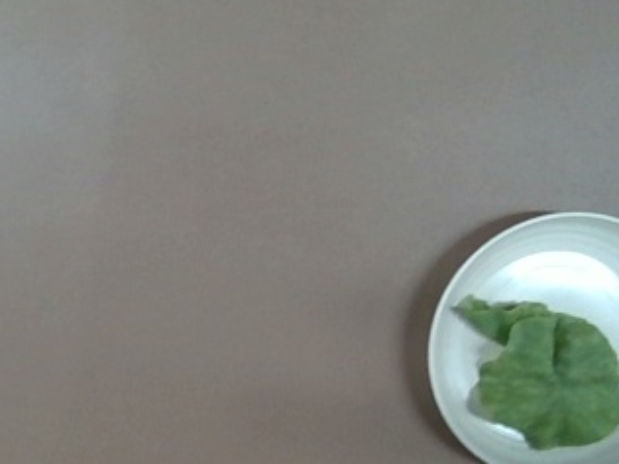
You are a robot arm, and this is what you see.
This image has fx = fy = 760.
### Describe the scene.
A pale, round dish sits at the lower right on a plain brownish-grey surface, partly cut off by the photo's edge. A green leaf that looks like lettuce lies in it. The rest of the surface is empty.

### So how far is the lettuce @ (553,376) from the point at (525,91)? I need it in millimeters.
206 mm

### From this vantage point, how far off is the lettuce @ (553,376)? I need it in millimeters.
576 mm

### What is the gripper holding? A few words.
Nothing that can be seen.

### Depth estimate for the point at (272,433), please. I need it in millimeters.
577 mm

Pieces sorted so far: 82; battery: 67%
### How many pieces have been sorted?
82 pieces have been sorted so far.

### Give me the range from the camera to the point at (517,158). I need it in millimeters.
587 mm

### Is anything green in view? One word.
Yes

